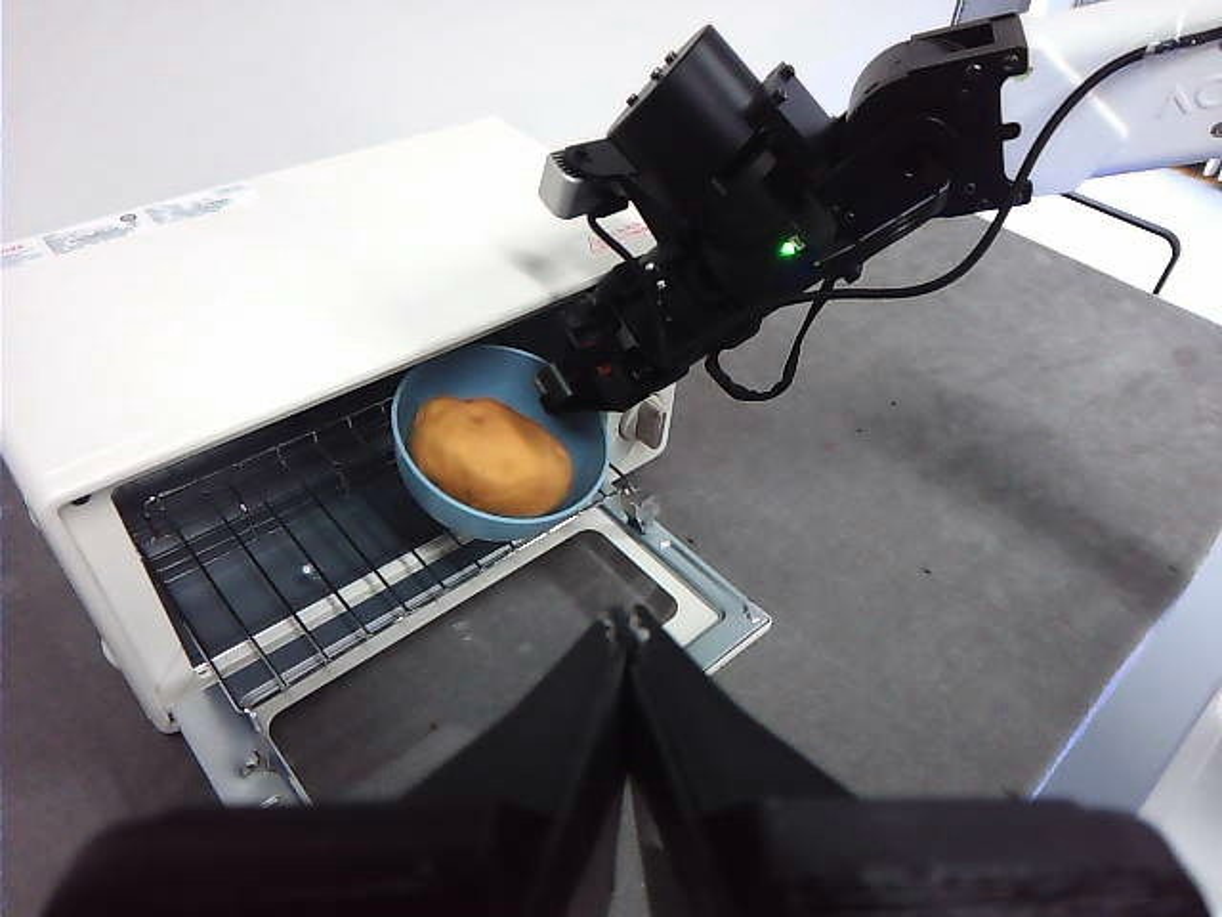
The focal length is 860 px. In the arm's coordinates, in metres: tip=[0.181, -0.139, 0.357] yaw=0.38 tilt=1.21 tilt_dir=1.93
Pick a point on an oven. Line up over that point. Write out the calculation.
Oven: pixel (289, 251)
Going straight down, the gripper lands: below the image
Offset right in the image: about -0.175 m
Offset up in the image: about 0.359 m
Image right, in the arm's axes = (cos(yaw), sin(yaw)) = (cos(0.38), sin(0.38)) = (0.929, 0.371)
Image up, in the arm's axes = (-sin(yaw), cos(yaw)) = (-0.371, 0.929)
Move = offset right * image right + offset up * image up = -0.175 * (0.929, 0.371) + 0.359 * (-0.371, 0.929) = (-0.296, 0.269) m
Target = tip + move = (0.181, -0.139) + (-0.296, 0.269) = (-0.115, 0.130) m
Distance to move = sqrt((-0.296)^2 + 0.269^2) = 0.400 m
Already lined up (within 0.02 m)? 0.400 >= 0.02, so no
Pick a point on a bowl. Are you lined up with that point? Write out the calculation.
Bowl: pixel (480, 526)
Going straight down, the gripper lands: below the image
Offset right in the image: about -0.065 m
Offset up in the image: about 0.249 m
Image right, in the arm's axes = (cos(yaw), sin(yaw)) = (cos(0.38), sin(0.38)) = (0.929, 0.371)
Image up, in the arm's axes = (-sin(yaw), cos(yaw)) = (-0.371, 0.929)
Move = offset right * image right + offset up * image up = -0.065 * (0.929, 0.371) + 0.249 * (-0.371, 0.929) = (-0.153, 0.207) m
Target = tip + move = (0.181, -0.139) + (-0.153, 0.207) = (0.028, 0.068) m
Distance to move = sqrt((-0.153)^2 + 0.207^2) = 0.257 m
Lined up (within 0.02 m)? 0.257 >= 0.02, so no
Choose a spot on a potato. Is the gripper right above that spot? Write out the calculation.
Potato: pixel (493, 457)
Going straight down, the gripper lands: below the image
Offset right in the image: about -0.061 m
Offset up in the image: about 0.282 m
Image right, in the arm's axes = (cos(yaw), sin(yaw)) = (cos(0.38), sin(0.38)) = (0.929, 0.371)
Image up, in the arm's axes = (-sin(yaw), cos(yaw)) = (-0.371, 0.929)
Move = offset right * image right + offset up * image up = -0.061 * (0.929, 0.371) + 0.282 * (-0.371, 0.929) = (-0.161, 0.239) m
Target = tip + move = (0.181, -0.139) + (-0.161, 0.239) = (0.020, 0.100) m
Distance to move = sqrt((-0.161)^2 + 0.239^2) = 0.288 m
Lined up (within 0.02 m)? 0.288 >= 0.02, so no
